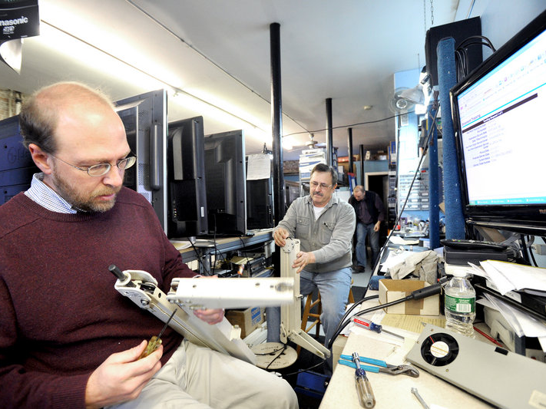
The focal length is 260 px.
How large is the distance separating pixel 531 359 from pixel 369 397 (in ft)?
0.95

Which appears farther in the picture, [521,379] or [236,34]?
[236,34]

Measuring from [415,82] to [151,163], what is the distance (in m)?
4.21

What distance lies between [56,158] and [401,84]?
15.1ft

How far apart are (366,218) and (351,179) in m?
2.05

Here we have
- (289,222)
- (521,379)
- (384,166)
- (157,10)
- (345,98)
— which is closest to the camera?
(521,379)

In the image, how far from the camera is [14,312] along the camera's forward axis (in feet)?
2.08

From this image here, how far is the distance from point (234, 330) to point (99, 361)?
0.39 metres

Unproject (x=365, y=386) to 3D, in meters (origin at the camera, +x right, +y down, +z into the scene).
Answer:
(0.18, 0.36, 0.52)

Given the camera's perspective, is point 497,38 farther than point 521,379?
Yes

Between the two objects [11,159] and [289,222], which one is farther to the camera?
[289,222]

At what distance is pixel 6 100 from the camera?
13.6 feet

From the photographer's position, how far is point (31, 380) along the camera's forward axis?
0.56 metres

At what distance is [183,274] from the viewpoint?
970mm

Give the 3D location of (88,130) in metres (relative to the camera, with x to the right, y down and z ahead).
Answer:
(-0.53, -0.21, 0.75)

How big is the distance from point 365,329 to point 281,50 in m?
3.65

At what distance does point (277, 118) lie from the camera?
2.59m

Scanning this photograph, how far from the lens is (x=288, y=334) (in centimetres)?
160

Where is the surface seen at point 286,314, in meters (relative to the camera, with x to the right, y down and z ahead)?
(0.08, 0.67, 1.59)

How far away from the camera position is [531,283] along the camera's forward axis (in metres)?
0.56

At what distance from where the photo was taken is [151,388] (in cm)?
71

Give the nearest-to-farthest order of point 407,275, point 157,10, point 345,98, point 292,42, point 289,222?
1. point 407,275
2. point 289,222
3. point 157,10
4. point 292,42
5. point 345,98

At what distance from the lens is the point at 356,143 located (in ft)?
28.3
